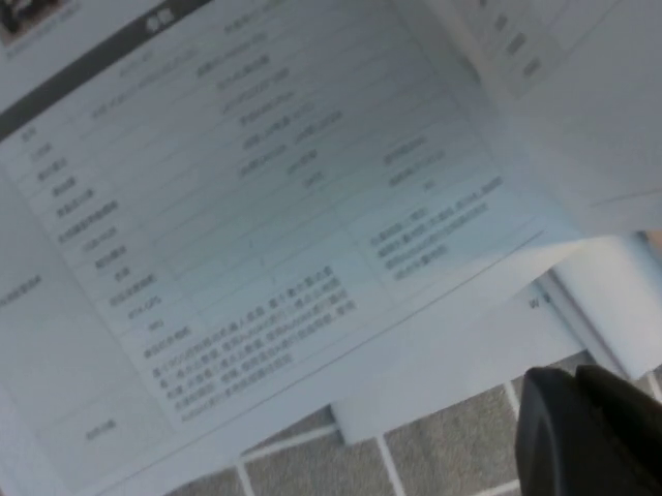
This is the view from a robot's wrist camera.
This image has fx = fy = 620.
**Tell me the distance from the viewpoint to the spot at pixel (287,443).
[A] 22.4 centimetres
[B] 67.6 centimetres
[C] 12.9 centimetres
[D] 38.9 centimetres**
[A] 22.4 centimetres

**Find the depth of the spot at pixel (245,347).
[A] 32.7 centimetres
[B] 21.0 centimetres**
[B] 21.0 centimetres

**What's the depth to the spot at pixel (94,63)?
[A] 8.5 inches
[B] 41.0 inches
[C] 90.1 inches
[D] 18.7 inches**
[A] 8.5 inches

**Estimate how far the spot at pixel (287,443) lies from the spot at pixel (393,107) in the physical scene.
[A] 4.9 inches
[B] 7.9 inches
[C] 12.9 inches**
[A] 4.9 inches

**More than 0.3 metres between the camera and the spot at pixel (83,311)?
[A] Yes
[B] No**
[B] No

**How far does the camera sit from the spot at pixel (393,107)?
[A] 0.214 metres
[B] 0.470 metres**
[A] 0.214 metres

